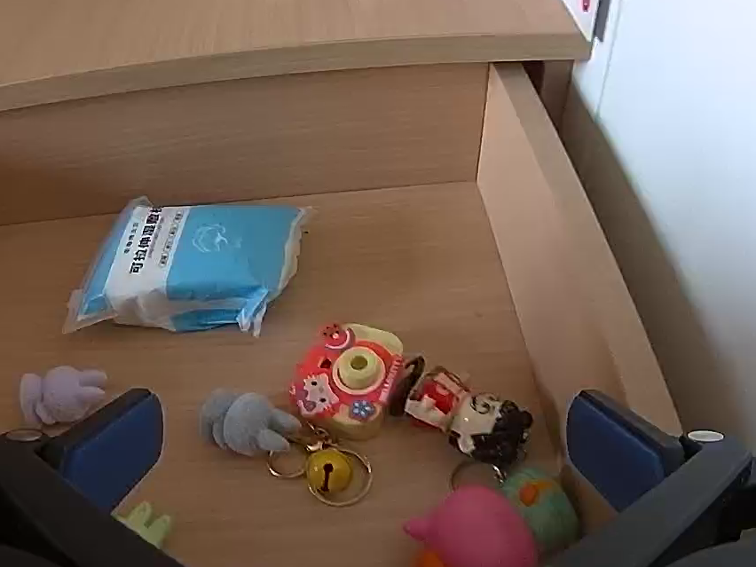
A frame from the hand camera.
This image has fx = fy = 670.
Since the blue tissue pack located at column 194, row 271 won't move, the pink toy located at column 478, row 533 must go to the left in the image to meet it.
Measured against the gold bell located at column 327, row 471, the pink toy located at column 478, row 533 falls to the right in the image.
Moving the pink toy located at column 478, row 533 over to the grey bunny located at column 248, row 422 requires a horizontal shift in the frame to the left.
